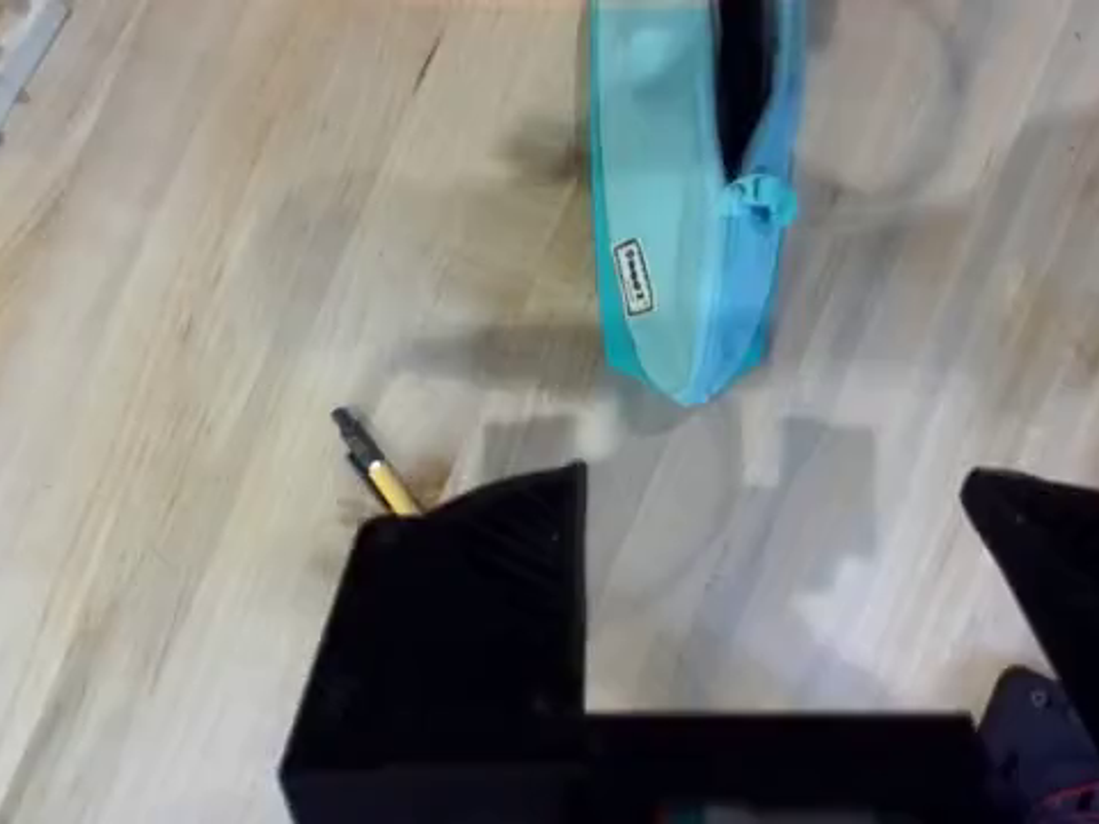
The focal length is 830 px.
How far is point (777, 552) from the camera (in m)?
0.412
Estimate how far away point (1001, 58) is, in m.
0.415
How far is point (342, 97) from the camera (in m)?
0.411
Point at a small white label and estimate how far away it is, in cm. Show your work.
Position in the image: (633, 273)
Opposite edges: (626, 240), (641, 312)
Size in pixels = sqrt((641 - 626)^2 + (312 - 240)^2) = 74 px
Actual size ≈ 3.2 cm
Distance from the camera = focal length * actual size / size in pixels = 830 * 3.2 / 74 = 35.9 cm
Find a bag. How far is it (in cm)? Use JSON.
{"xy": [694, 58], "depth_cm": 33.2}
